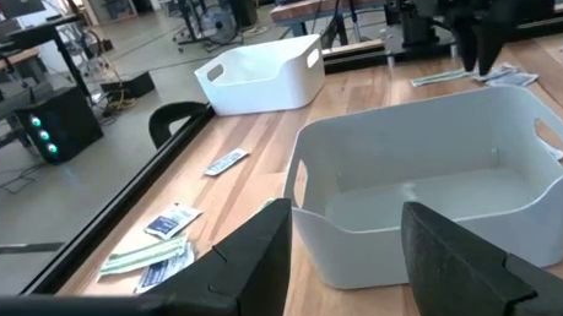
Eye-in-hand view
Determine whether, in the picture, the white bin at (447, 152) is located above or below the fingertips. above
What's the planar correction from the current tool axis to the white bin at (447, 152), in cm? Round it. right 11 cm; down 7 cm
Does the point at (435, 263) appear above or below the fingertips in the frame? below
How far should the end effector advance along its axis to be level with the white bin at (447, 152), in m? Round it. 0.25 m
